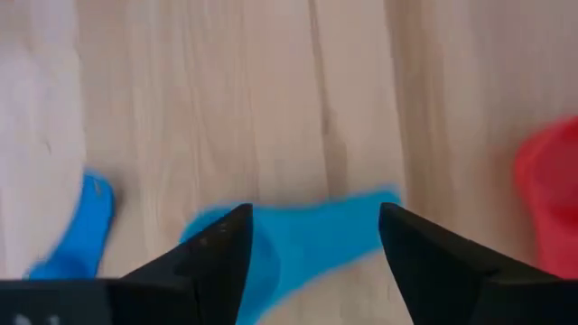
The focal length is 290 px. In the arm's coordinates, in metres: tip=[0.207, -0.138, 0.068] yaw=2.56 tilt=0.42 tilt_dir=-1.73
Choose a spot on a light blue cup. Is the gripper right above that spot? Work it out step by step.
Light blue cup: at (307, 239)
Spot straight below the gripper: (329, 200)
Offset right in the picture ≈ -0.013 m
Offset up in the picture ≈ -0.022 m
Picture right, in the arm's axes = (cos(yaw), sin(yaw)) = (cos(2.56), sin(2.56)) = (-0.836, 0.549)
Picture up, in the arm's axes = (-sin(yaw), cos(yaw)) = (-0.549, -0.836)
Move = offset right × picture right + offset up × picture up = -0.013 × (-0.836, 0.549) + (-0.022) × (-0.549, -0.836) = (0.023, 0.011) m
New position = tip + move = (0.207, -0.138) + (0.023, 0.011) = (0.230, -0.127) m
Length of the move = √(0.023² + 0.011²) = 0.025 m
Lined up (within 0.02 m)? 0.025 ≥ 0.02, so no
